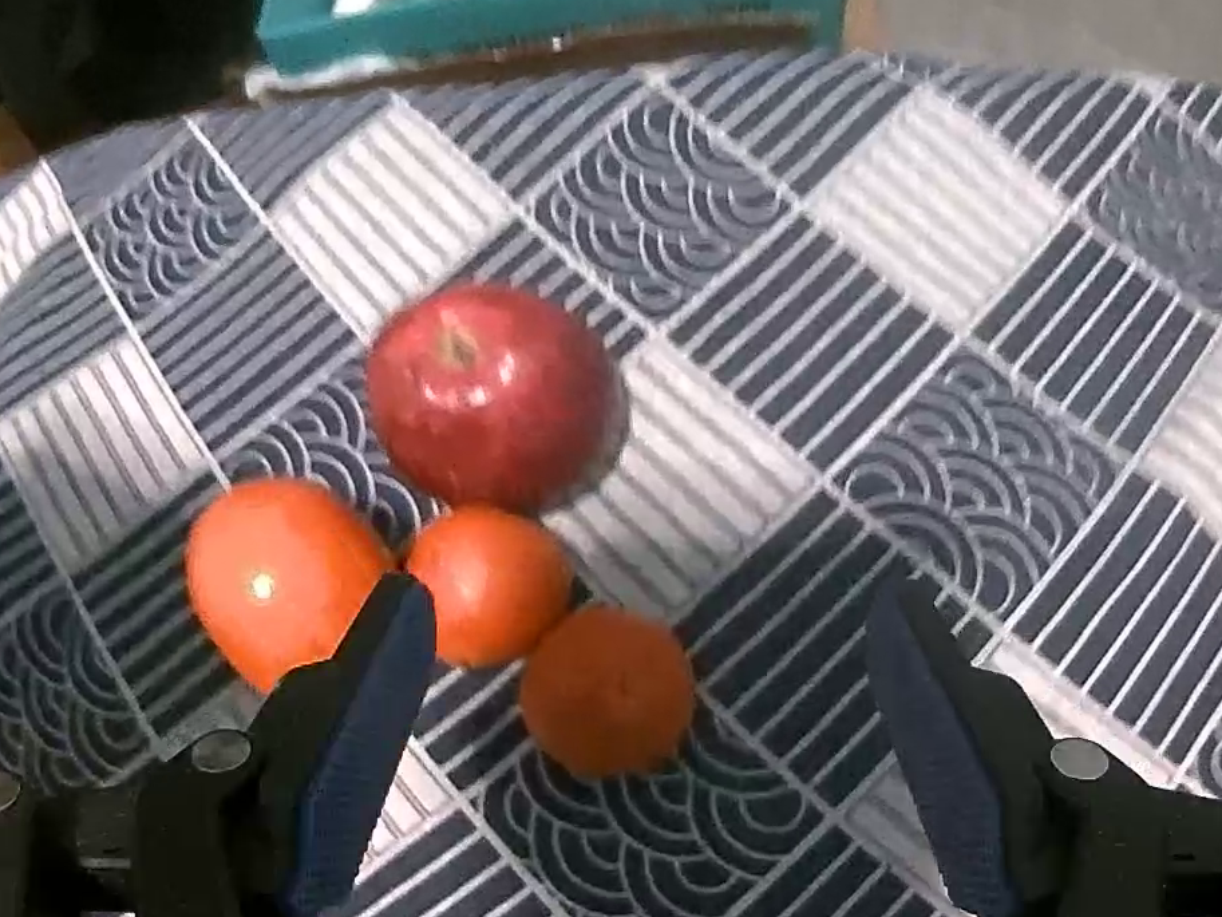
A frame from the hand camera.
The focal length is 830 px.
The distance between the camera and the apple seen at (491, 392) comes out to 21.3 cm.
The true width of the apple seen at (491, 392) is 7.1 cm.
Along the camera's viewing axis, the orange seen at (611, 688) is 19.0 cm out.
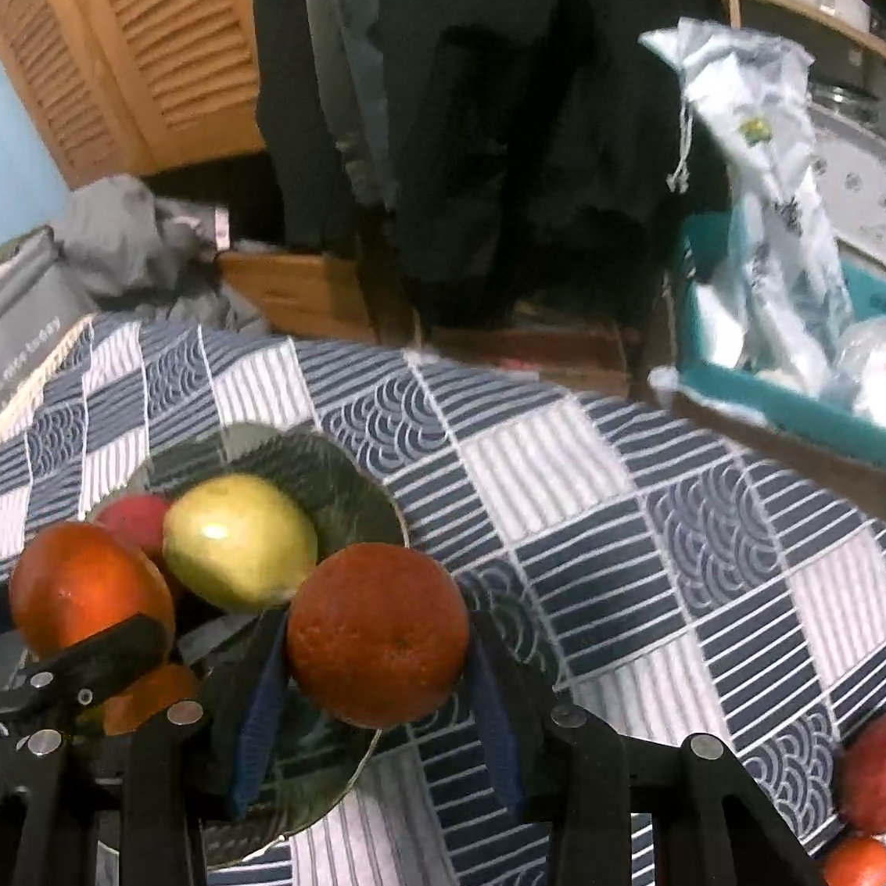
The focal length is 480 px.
The distance between the camera and the small orange seen at (171, 683) comes out to 19.8 cm.
The true width of the red fruit seen at (376, 619) is 4.0 cm.
Along the camera's viewing axis, the red fruit seen at (376, 619) is 9.8 cm out.
